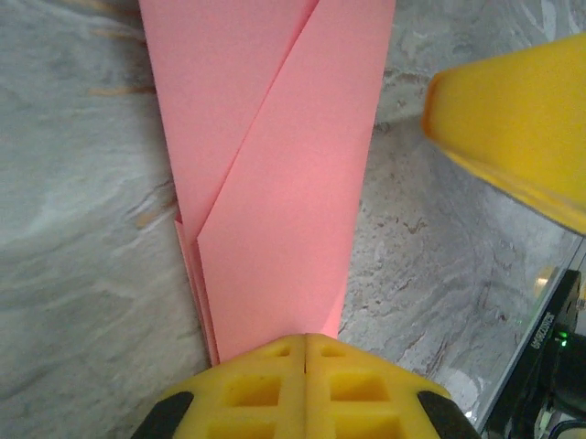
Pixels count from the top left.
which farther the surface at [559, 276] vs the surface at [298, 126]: The surface at [559, 276].
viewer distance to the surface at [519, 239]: 21.9 centimeters.
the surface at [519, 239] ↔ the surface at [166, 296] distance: 22.0 centimeters.
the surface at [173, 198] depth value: 6.7 centimeters.
